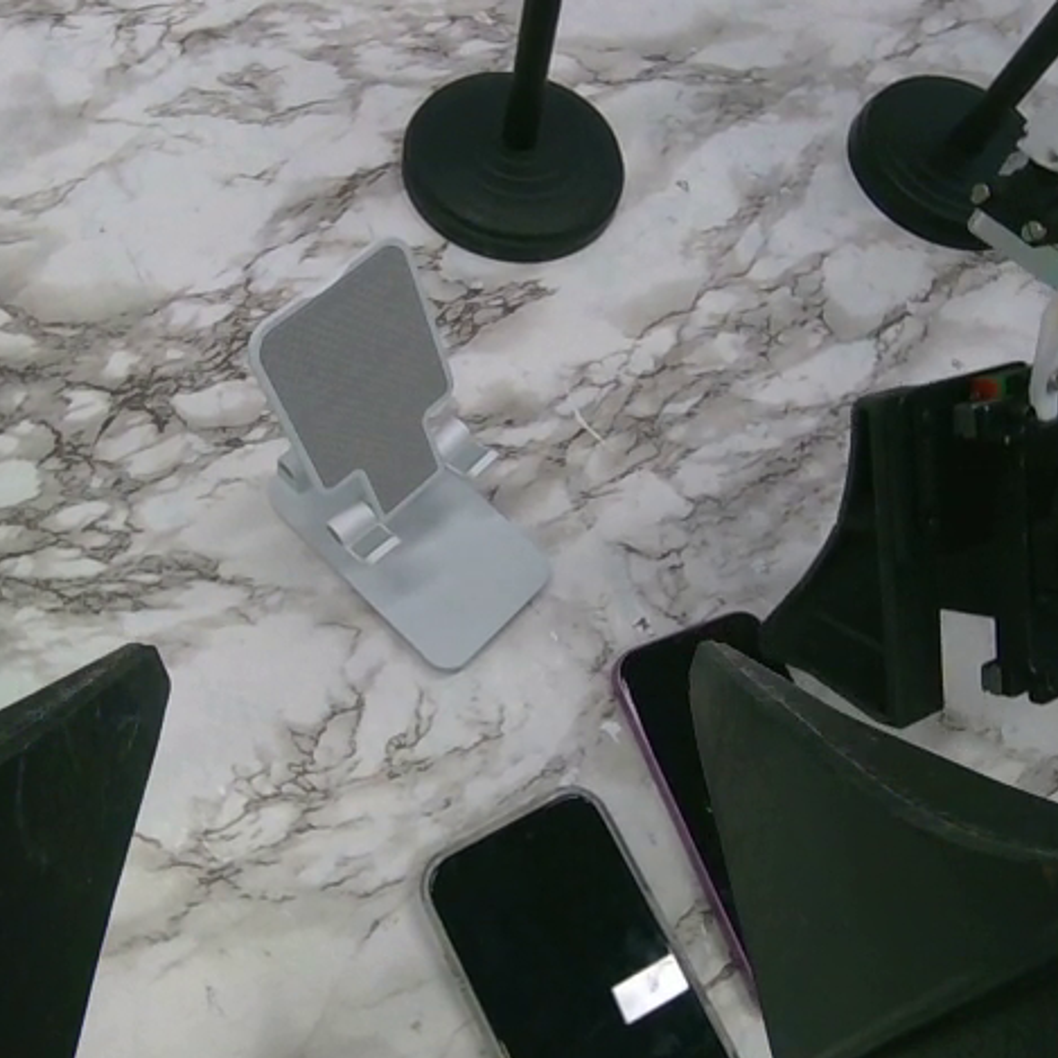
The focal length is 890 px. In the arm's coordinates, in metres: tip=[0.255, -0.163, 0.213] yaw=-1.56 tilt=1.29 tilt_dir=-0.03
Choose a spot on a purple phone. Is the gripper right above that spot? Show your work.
Purple phone: at (653, 675)
Going straight down, the gripper lands at: (381, 816)
Offset right in the picture: about 0.106 m
Offset up in the picture: about 0.055 m
Picture right, in the arm's axes = (cos(yaw), sin(yaw)) = (cos(-1.56), sin(-1.56)) = (0.011, -1.000)
Picture up, in the arm's axes = (-sin(yaw), cos(yaw)) = (1.000, 0.011)
Move = offset right * picture right + offset up * picture up = 0.106 * (0.011, -1.000) + 0.055 * (1.000, 0.011) = (0.056, -0.105) m
Target = tip + move = (0.255, -0.163) + (0.056, -0.105) = (0.311, -0.268) m
Distance to move = sqrt(0.056^2 + (-0.105)^2) = 0.119 m
Lined up (within 0.02 m)? 0.119 >= 0.02, so no
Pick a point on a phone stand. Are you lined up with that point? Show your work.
Phone stand: at (382, 463)
Going straight down, the gripper lands at: (381, 816)
Offset right in the picture: about -0.007 m
Offset up in the picture: about 0.112 m
Picture right, in the arm's axes = (cos(yaw), sin(yaw)) = (cos(-1.56), sin(-1.56)) = (0.011, -1.000)
Picture up, in the arm's axes = (-sin(yaw), cos(yaw)) = (1.000, 0.011)
Move = offset right * picture right + offset up * picture up = -0.007 * (0.011, -1.000) + 0.112 * (1.000, 0.011) = (0.112, 0.008) m
Target = tip + move = (0.255, -0.163) + (0.112, 0.008) = (0.367, -0.155) m
Distance to move = sqrt(0.112^2 + 0.008^2) = 0.112 m
Lined up (within 0.02 m)? 0.112 >= 0.02, so no
